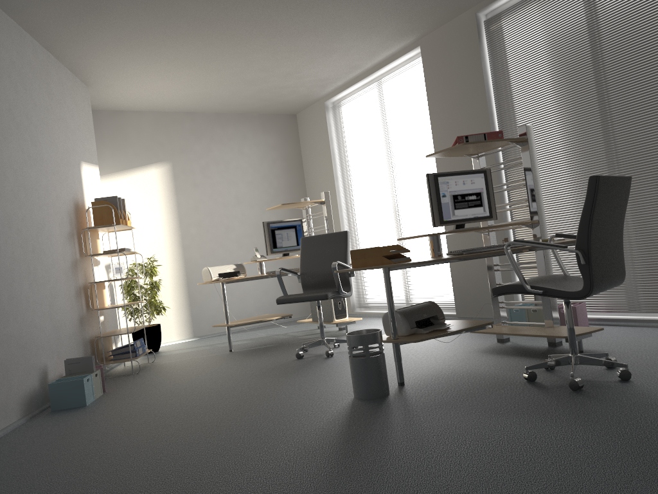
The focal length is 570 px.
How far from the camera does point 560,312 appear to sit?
14.9 ft

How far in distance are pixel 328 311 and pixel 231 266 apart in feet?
3.75

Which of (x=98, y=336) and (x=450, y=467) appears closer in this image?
(x=450, y=467)

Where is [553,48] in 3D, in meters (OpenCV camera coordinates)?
(1.88, -1.66, 4.78)

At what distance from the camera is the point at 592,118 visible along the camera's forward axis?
4.55 m

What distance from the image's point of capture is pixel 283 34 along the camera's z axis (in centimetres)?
544

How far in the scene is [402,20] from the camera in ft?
18.0

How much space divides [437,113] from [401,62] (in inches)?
38.6

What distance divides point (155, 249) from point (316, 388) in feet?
13.9

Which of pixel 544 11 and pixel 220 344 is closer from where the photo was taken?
pixel 544 11

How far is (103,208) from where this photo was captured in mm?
5393

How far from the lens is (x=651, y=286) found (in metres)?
4.28

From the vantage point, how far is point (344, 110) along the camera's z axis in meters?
7.70

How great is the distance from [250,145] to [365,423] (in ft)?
19.3

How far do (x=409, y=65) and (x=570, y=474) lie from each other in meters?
5.26

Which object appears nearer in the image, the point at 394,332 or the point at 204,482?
the point at 204,482

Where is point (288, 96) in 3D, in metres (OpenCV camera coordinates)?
(-0.53, -1.98, 7.48)

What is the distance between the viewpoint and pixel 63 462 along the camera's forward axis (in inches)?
109

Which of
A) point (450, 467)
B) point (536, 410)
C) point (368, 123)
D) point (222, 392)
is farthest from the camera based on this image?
point (368, 123)

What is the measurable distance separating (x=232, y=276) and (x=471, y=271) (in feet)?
8.18

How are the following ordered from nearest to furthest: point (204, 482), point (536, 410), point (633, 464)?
point (633, 464), point (204, 482), point (536, 410)

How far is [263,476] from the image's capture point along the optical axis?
7.33 feet

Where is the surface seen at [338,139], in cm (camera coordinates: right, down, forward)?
(13, -145, 772)
